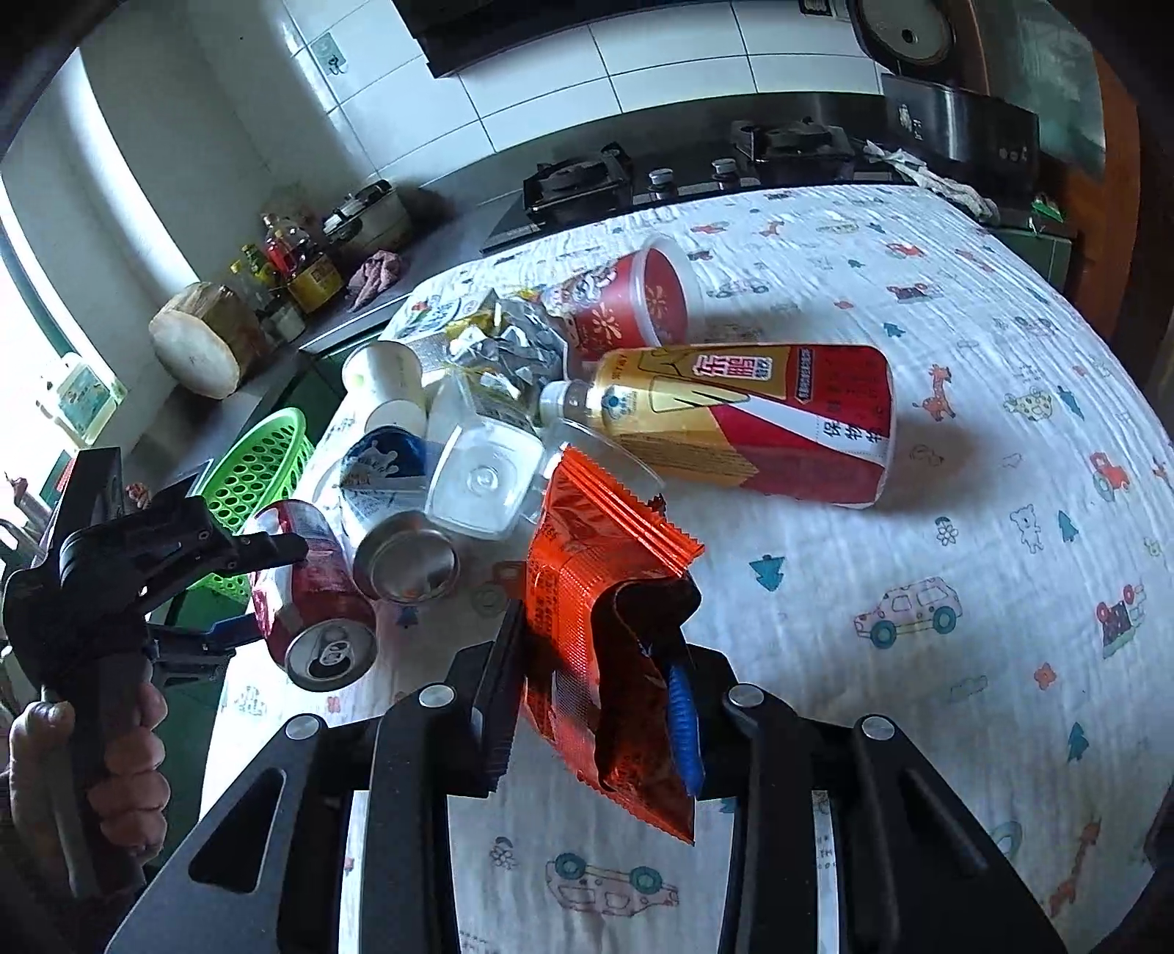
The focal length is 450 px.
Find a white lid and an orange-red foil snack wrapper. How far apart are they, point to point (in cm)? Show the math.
White lid: pixel (486, 465), depth ≈ 20.1 cm
Orange-red foil snack wrapper: pixel (596, 697), depth ≈ 9.2 cm
Offset across the image ≈ 7.5 cm
Depth offset = 20.1 − 9.2 = 10.9 cm
Distance = √(offset across the image² + depth offset²) = √(7.5² + 10.9²) = 13.2 cm
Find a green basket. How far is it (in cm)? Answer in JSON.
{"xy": [263, 468], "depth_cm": 54.5}
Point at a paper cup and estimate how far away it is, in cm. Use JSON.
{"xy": [642, 299], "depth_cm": 23.6}
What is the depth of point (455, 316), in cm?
37.8
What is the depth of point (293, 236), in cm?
74.5
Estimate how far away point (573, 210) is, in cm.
69.1
